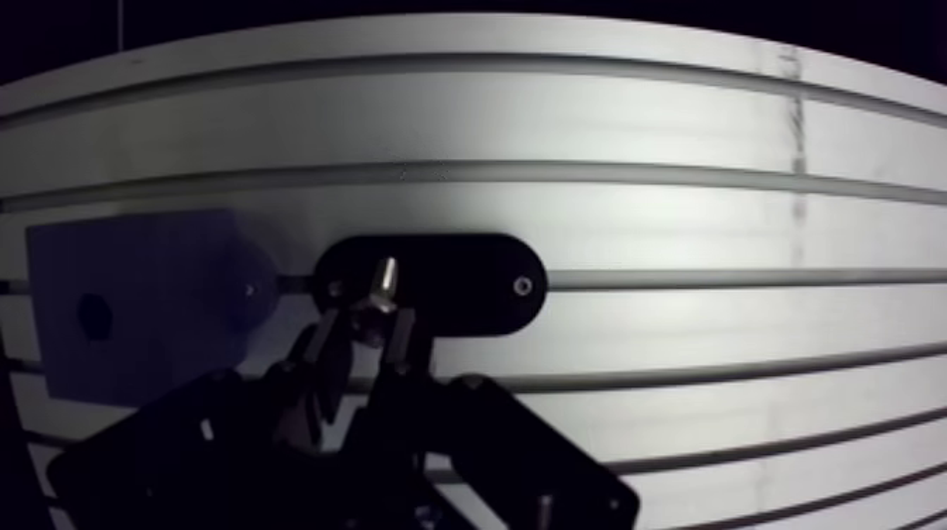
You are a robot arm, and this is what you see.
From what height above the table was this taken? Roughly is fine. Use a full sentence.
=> The camera is 0.24 m above the table.
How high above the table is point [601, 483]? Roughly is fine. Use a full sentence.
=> Measured up from the table, point [601, 483] is at 0.15 m.
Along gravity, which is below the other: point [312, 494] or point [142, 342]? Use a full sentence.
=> The one that's lower is point [142, 342].
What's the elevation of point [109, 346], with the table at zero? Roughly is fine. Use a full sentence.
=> Relative to the table, the height of point [109, 346] is 0.07 m.
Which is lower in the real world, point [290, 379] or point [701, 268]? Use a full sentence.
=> Of point [290, 379] and point [701, 268], point [701, 268] is lower.
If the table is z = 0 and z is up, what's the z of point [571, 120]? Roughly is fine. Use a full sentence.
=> Relative to the table, the height of point [571, 120] is 0.00 m.
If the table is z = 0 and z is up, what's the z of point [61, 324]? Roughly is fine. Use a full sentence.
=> Relative to the table, the height of point [61, 324] is 0.07 m.
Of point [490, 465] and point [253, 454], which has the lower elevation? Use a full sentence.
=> Of point [490, 465] and point [253, 454], point [490, 465] is lower.
